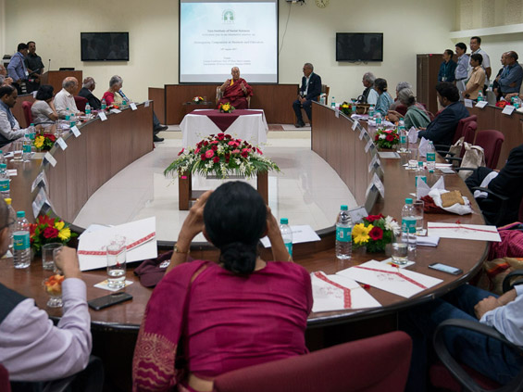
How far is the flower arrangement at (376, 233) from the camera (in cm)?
276.0
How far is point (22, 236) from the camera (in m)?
2.643
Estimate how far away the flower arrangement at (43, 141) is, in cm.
592.4
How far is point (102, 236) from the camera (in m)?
2.777
